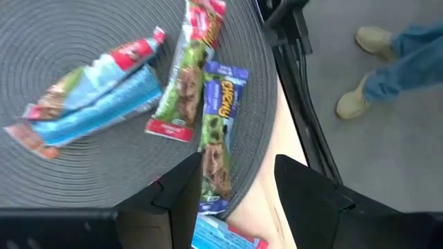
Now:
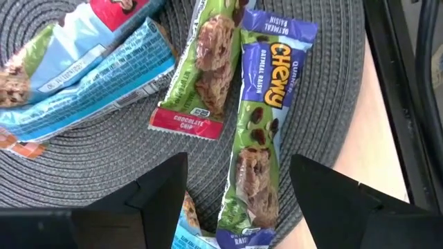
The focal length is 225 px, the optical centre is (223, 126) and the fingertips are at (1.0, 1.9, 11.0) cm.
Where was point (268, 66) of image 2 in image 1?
[219, 94]
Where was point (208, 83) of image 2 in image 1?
[184, 103]
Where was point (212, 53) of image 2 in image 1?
[187, 86]
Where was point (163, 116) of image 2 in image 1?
[155, 124]
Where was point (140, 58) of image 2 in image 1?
[141, 88]
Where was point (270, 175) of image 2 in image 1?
[224, 160]
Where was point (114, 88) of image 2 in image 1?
[122, 106]
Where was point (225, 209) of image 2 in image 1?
[203, 190]
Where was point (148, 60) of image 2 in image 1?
[145, 89]
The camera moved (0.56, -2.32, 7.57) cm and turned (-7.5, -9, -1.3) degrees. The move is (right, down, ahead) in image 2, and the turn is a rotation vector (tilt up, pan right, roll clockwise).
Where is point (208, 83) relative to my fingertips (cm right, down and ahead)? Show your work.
In image 1: (184, 103)
Lens distortion: small
Without the rotation = (184, 103) rotated by (7.5, 9, 1.3) degrees = (220, 73)
Disparity in x = 220 - 208 = 12 px
Pixels from centre = 220 - 223 = -3 px
Depth = (focal length * move right - pixels from centre * move ahead) / disparity = (225 * 0.56 - (-3) * 7.57) / 12 = (126 - (-22.71)) / 12 = 148.71 / 12 = 12.4 cm
Right of the camera = (x - centre x) * depth / focal length = (208 - 223) * 12.4 / 225 = -0.8 cm
Down from the camera = (y - centre y) * depth / focal length = (83 - 126) * 12.4 / 225 = -2.4 cm
Offset = (right, down, depth) - fingertips = (-0.8, -2.4, 12.4) - (1.0, 1.9, 11.0) = (-1.8, -4.3, 1.4) cm
Between the fingers? no
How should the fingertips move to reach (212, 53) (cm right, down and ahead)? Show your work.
In image 1: (187, 86)
Lens distortion: small, but there's too little parallax to triangulate reliably
Estimated depth: about 11.8 cm
Right of the camera = (x - centre x) * depth / focal length = (212 - 223) * 11.8 / 225 = -0.6 cm
Down from the camera = (y - centre y) * depth / focal length = (53 - 126) * 11.8 / 225 = -3.8 cm
Offset = (right, down, depth) - fingertips = (-0.6, -3.8, 11.8) - (1.0, 1.9, 11.0) = (-1.6, -5.7, 0.8) cm
Between the fingers? no
